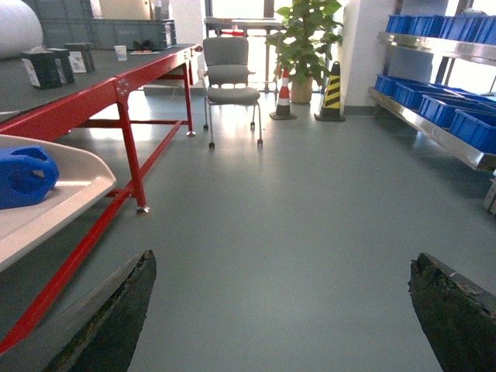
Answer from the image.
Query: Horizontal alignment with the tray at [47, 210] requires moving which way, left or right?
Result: Left
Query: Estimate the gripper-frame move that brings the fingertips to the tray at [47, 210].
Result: 7.7 in to the left; 3.3 in down; 6.0 in forward
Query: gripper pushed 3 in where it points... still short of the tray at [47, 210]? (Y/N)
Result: Y
